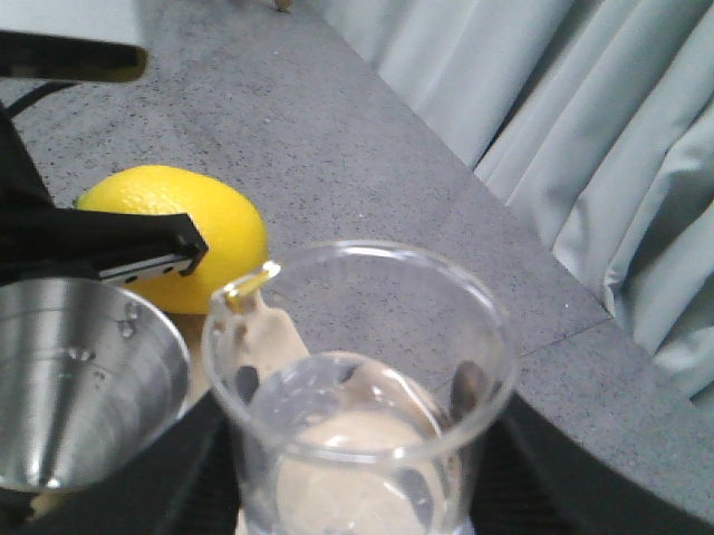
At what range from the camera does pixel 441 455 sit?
85 millimetres

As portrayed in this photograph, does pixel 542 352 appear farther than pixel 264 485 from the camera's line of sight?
Yes

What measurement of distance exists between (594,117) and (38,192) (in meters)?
0.440

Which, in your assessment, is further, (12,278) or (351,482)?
(12,278)

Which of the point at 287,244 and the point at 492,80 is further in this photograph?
the point at 492,80

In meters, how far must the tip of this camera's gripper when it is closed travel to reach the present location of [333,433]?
0.009

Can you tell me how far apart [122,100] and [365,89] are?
0.287 metres

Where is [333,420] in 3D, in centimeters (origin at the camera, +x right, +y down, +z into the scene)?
(-0.6, 3.6, 12.0)

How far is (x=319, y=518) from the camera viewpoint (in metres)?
0.090

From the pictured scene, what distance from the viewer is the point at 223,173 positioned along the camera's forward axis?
0.394 metres

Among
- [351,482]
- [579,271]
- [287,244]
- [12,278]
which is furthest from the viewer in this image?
[579,271]

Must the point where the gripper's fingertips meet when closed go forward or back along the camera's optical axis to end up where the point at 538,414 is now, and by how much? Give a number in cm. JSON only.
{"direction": "back", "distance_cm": 2.6}

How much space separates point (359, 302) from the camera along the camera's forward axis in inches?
4.40

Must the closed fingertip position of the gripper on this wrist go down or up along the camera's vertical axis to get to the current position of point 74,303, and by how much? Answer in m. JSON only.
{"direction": "up", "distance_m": 0.021}

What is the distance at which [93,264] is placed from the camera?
0.585 feet

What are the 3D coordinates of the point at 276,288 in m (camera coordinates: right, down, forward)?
(-0.017, 0.006, 0.108)

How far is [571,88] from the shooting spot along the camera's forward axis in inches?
19.10

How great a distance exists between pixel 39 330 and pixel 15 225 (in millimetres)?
55

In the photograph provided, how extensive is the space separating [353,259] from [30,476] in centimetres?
8.1

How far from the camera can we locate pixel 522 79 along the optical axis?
540mm

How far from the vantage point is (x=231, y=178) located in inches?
15.51

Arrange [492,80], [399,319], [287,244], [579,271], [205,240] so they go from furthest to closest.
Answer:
[492,80]
[579,271]
[287,244]
[205,240]
[399,319]

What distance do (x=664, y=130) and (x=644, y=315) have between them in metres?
0.155

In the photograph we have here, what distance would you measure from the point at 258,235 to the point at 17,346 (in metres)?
0.143

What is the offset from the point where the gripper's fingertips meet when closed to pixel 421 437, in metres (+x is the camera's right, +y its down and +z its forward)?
(0.012, 0.007, -0.001)

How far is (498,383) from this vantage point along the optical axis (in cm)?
9.8

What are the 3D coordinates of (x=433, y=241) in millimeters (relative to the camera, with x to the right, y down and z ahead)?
(60, -12, 452)
